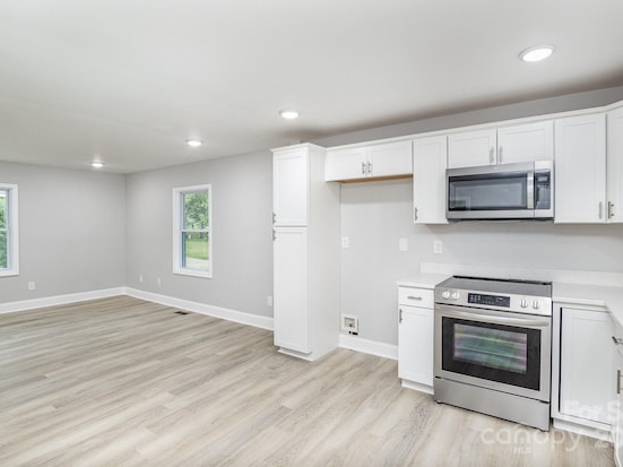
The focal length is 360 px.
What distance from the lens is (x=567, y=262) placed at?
2.78 m

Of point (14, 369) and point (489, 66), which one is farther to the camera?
point (14, 369)

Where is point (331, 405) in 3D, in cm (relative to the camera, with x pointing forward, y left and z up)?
(281, -16, -134)

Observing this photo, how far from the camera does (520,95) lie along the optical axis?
2.76m

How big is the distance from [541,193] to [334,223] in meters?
2.00

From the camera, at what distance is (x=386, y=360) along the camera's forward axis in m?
3.68

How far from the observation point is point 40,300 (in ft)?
19.9

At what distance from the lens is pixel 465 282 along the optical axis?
287 centimetres

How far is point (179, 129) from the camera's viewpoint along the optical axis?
3806 millimetres

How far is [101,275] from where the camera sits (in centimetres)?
680

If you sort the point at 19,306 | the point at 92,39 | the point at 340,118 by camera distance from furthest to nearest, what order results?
the point at 19,306
the point at 340,118
the point at 92,39

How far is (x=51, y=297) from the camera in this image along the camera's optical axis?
6192 mm

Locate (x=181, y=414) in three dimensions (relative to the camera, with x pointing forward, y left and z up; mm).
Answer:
(2703, 962, -1343)

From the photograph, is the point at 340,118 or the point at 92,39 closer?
the point at 92,39

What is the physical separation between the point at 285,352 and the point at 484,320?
7.05ft

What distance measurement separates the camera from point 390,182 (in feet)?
12.1

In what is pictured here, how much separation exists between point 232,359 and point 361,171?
234cm

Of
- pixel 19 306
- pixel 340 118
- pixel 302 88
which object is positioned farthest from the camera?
pixel 19 306

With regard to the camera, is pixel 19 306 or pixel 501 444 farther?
pixel 19 306

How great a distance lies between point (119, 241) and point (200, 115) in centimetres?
474

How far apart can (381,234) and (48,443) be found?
122 inches

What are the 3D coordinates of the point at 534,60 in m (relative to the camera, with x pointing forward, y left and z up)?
(2.15, -1.34, 1.04)

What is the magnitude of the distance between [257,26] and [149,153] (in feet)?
12.4
